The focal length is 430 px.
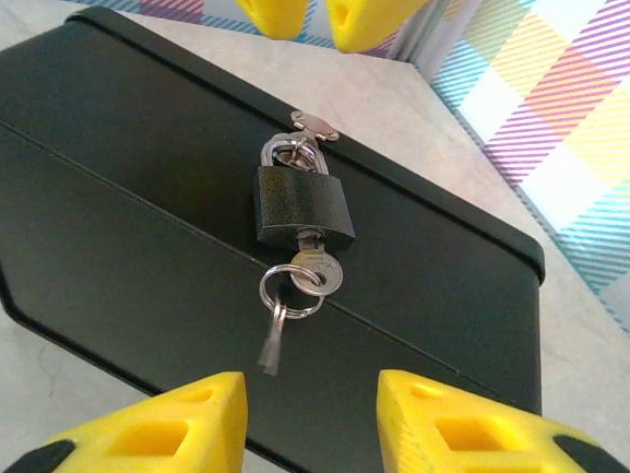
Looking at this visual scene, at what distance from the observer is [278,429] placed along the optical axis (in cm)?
23.1

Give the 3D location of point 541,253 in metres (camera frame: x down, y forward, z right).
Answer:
(0.008, 0.191, 0.100)

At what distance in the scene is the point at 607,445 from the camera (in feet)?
1.21

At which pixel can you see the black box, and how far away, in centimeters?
(126, 178), 13.9 centimeters

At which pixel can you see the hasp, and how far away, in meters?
(316, 126), 0.185 meters

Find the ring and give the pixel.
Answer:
(289, 293)

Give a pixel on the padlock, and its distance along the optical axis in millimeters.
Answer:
(301, 203), 139 millimeters

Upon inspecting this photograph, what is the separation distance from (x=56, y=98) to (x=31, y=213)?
5.1cm

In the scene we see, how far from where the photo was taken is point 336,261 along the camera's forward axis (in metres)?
0.14

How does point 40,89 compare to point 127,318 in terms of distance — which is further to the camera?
point 127,318

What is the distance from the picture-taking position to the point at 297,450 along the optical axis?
24.4 cm

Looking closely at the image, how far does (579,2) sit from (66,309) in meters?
0.65

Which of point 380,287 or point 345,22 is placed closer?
point 345,22

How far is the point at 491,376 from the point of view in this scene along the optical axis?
0.14 metres

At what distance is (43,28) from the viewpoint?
0.45 meters

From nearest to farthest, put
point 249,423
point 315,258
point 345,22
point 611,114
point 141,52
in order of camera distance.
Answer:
point 345,22 → point 315,258 → point 141,52 → point 249,423 → point 611,114

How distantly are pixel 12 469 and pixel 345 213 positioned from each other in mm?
111

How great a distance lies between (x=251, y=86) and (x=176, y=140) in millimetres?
50

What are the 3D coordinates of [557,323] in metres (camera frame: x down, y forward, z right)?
(0.090, 0.445, 0.250)

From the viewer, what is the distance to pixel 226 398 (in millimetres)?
77

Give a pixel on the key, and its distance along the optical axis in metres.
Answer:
(312,272), 0.132 metres

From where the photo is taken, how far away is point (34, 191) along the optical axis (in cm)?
15.9
